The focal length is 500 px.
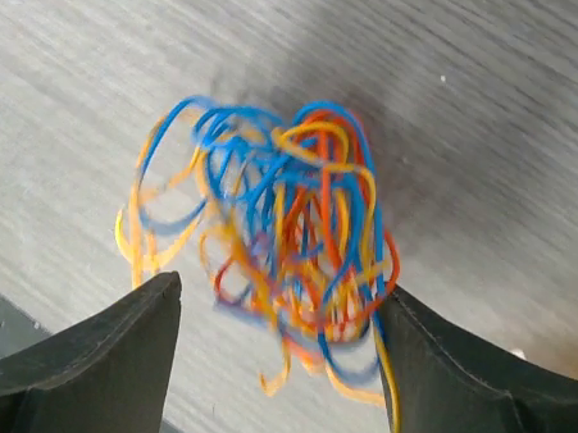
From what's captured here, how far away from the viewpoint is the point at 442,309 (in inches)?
6.60

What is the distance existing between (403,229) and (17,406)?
0.122 meters

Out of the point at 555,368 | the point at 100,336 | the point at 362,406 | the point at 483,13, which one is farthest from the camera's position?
the point at 362,406

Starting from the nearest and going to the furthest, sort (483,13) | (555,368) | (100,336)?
(100,336) < (483,13) < (555,368)

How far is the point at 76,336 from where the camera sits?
9.7 centimetres

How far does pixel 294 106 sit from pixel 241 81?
0.74 inches

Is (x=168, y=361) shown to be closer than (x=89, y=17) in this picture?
Yes

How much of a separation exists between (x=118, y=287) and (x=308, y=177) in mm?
147

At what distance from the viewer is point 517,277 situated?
150mm

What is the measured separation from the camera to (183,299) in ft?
0.737

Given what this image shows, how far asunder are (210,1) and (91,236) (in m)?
0.129

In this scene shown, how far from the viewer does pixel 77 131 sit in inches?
7.82

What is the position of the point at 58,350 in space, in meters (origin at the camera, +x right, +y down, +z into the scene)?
(-0.041, 0.024, 0.089)

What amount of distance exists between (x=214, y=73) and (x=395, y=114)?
0.059 metres

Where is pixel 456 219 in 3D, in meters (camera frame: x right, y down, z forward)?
(0.050, 0.001, 0.149)

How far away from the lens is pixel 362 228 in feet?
0.442

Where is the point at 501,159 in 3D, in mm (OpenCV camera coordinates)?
(57, -15, 135)

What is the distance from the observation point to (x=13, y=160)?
0.743 feet

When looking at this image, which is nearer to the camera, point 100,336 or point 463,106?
point 100,336

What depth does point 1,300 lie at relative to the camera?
301mm

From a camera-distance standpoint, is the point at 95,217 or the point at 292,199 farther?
the point at 95,217

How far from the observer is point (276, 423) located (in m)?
0.244

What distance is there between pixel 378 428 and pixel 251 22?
16.9 centimetres
